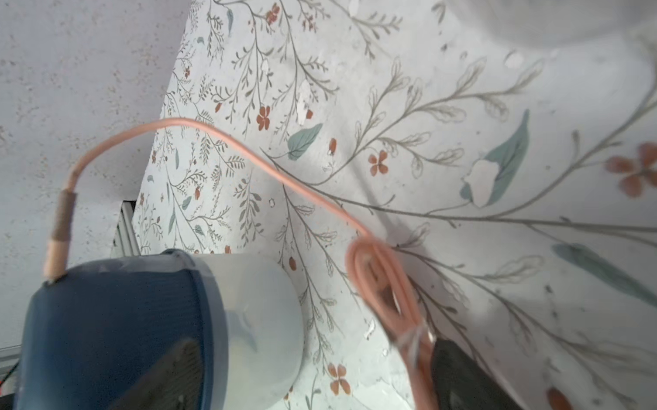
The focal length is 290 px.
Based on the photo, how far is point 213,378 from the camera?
4.77 inches

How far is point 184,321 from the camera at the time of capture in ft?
0.39

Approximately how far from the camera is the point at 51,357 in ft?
0.32

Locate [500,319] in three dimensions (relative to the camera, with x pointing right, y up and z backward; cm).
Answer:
(6.0, -3.7, -10.7)

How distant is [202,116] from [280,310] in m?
0.21

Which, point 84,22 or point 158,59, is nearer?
point 84,22

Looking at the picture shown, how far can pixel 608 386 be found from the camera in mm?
89

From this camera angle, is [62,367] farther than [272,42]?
No

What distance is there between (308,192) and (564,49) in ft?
0.41

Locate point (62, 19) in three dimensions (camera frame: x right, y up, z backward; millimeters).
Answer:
(-320, 208, -328)

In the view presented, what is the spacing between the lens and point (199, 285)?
0.430 ft

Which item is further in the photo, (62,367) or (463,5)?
(463,5)

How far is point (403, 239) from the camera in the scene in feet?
0.44

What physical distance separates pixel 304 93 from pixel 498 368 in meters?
0.16

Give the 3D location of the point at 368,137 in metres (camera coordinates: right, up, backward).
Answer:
(0.020, 0.032, -0.150)

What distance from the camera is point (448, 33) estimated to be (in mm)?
126

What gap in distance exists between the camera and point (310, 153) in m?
0.18

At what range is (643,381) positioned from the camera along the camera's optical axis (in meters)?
0.08

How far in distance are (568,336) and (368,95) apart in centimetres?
11.9

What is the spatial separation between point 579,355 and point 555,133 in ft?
0.21

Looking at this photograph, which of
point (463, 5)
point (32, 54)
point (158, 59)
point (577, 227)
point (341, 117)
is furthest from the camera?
point (158, 59)

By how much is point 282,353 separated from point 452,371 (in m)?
0.09

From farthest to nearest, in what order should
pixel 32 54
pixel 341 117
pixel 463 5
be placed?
pixel 32 54 > pixel 341 117 > pixel 463 5
